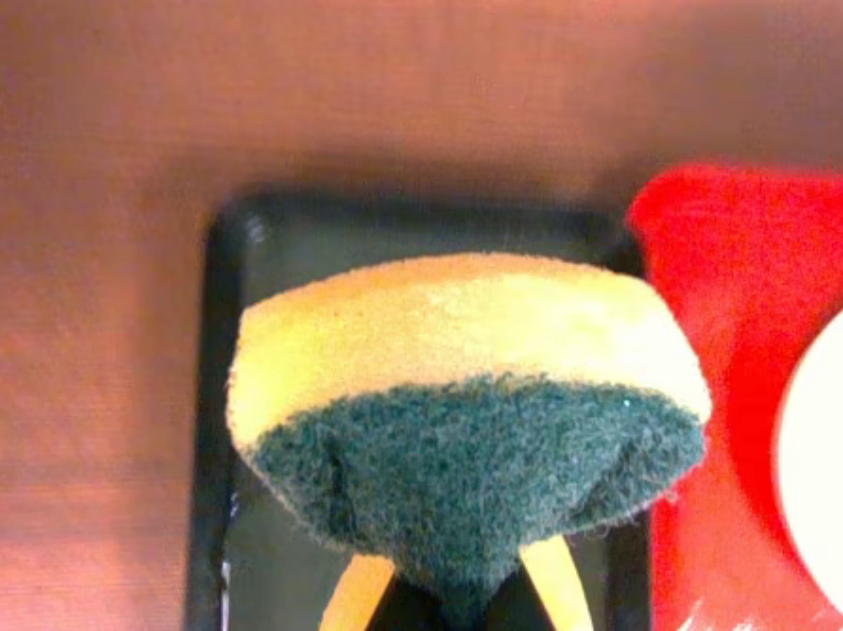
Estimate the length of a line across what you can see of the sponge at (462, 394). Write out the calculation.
True size ≈ 4.1 cm
Edges: (375, 267), (558, 533)
Size in pixels = √((558 - 375)² + (533 - 267)²) = 323 px
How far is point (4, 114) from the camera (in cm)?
28.2
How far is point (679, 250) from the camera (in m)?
0.31
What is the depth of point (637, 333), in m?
0.07
